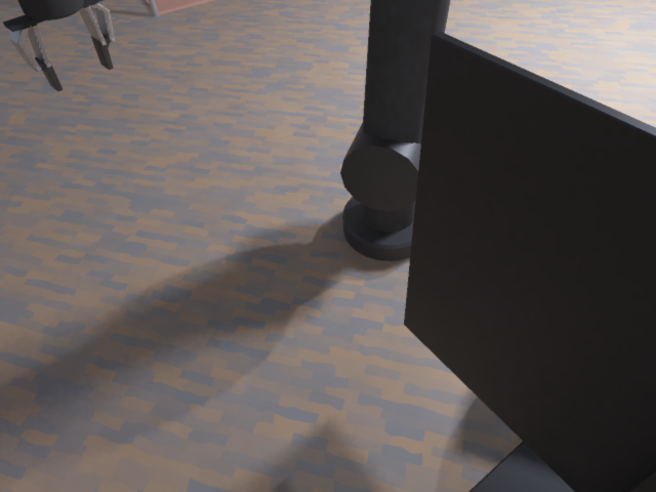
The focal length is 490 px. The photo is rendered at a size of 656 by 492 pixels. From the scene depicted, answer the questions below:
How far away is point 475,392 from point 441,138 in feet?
0.880

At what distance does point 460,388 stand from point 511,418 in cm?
13.8

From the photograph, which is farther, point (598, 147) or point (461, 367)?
point (461, 367)

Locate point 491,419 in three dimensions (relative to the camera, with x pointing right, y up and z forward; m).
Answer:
(0.187, -0.199, 0.559)

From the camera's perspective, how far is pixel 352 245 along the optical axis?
741mm

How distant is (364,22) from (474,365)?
1077 millimetres

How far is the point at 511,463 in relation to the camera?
51.6 cm

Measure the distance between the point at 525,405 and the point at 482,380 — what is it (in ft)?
0.158

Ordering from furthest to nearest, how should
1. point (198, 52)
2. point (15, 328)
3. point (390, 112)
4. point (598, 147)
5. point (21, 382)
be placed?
point (198, 52), point (15, 328), point (21, 382), point (390, 112), point (598, 147)

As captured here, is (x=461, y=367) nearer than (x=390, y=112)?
Yes

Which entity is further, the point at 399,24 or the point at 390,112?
the point at 390,112

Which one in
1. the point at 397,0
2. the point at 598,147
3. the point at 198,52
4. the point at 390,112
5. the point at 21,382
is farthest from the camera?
the point at 198,52

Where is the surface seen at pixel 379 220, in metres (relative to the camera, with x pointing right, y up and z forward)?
(0.075, 0.036, 0.706)

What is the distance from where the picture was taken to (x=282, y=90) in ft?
3.518

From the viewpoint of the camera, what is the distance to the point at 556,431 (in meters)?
0.400

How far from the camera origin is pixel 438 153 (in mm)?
354

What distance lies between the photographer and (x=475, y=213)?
352 millimetres

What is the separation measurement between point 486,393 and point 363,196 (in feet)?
0.985

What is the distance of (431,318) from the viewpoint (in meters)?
0.484

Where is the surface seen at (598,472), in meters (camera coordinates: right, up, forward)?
(0.210, -0.176, 0.380)

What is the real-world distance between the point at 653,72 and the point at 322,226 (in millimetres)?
810

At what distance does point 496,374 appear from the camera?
0.434 metres

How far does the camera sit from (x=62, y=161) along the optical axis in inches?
37.22
